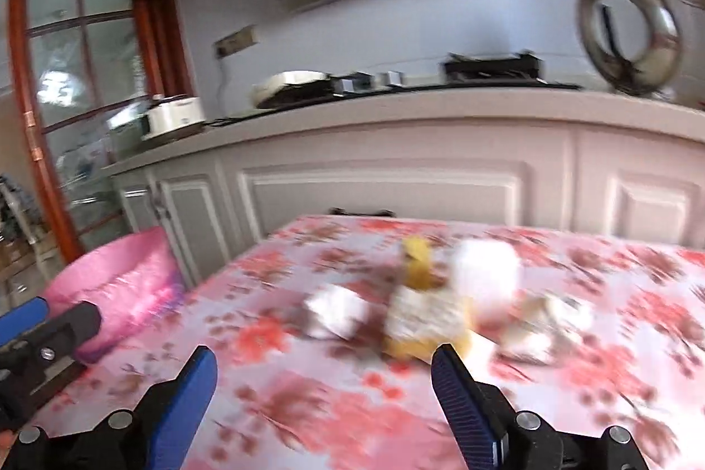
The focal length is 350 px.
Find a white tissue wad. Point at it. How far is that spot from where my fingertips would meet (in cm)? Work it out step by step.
Where the fingertips would meet: pixel (327, 359), depth ≈ 12.9 cm
White tissue wad: pixel (335, 309), depth ≈ 30.8 cm
Ahead = object depth - fingertip depth = 30.8 - 12.9 = 17.9 cm
Right of the fingertips ≈ 0.9 cm
Down from the fingertips ≈ 0.4 cm
Total distance = √(ahead² + right² + down²) = √(17.9² + 0.9² + 0.4²) = 17.9 cm
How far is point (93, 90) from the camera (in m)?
1.18
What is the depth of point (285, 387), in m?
0.28
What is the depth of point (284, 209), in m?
0.75
